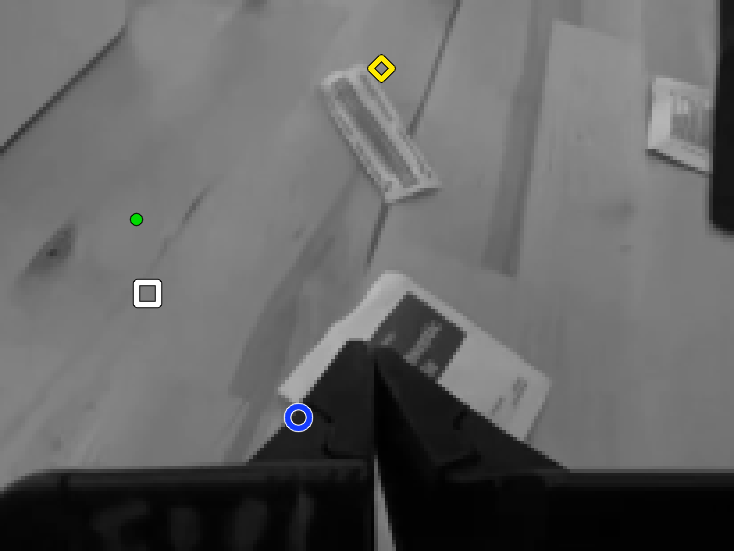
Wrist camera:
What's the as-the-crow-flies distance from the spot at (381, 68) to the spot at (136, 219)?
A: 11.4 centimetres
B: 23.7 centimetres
A
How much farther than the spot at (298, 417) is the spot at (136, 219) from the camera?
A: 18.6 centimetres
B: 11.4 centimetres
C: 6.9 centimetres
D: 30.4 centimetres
C
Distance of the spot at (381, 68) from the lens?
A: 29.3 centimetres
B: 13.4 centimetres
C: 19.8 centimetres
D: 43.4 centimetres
C
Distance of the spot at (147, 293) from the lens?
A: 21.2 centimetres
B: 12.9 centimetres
B
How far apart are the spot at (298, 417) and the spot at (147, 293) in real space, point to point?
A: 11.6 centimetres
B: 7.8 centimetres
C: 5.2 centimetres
B
